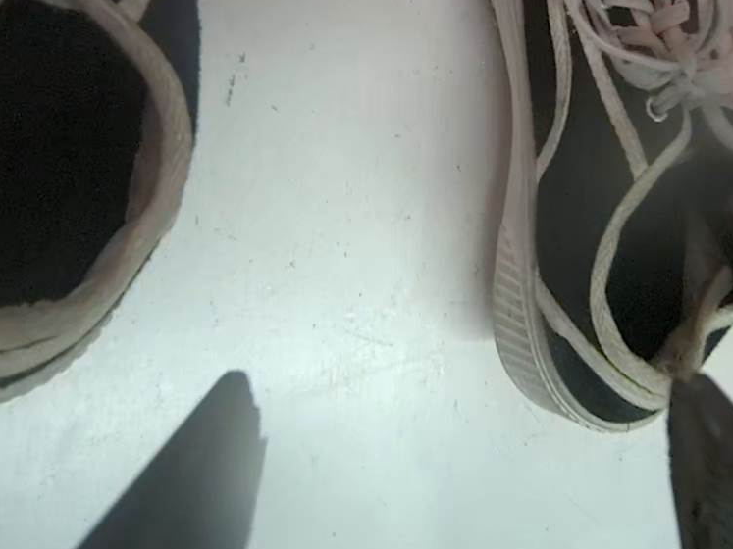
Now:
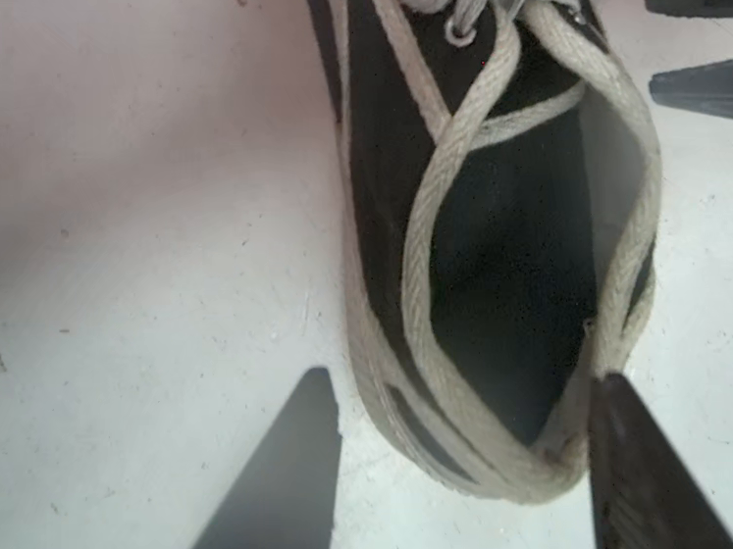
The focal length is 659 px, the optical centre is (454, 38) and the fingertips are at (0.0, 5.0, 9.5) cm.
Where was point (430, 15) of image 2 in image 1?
[637, 90]
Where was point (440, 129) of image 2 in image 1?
[638, 172]
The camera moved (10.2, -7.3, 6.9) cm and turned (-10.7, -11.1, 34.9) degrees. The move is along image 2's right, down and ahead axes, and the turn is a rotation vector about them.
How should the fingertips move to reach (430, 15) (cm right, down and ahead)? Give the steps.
Same point in image 1: (637, 90)
Lens distortion: small
Corrected for the turn = (637, 90) rotated by (10.7, 11.1, -34.9) degrees = (740, -193)
Parallax in x = 740 - 430 = 310 px
Pixels from centre = 740 - 454 = 286 px
Depth = (focal length * move right - pixels from centre * move ahead) / parallax = (659 * 10.2 - 286 * 6.9) / 310 = (6721.8 - 1973.4) / 310 = 4748.4 / 310 = 15.3 cm
Right of the camera = (x - centre x) * depth / focal length = (430 - 454) * 15.3 / 659 = -0.6 cm
Down from the camera = (y - centre y) * depth / focal length = (15 - 38) * 15.3 / 659 = -0.5 cm
From the fingertips = (right, down, depth) - fingertips = (-0.6, -0.5, 15.3) - (0.0, 5.0, 9.5) = (-0.6, -5.5, 5.8) cm
Between the fingers? no
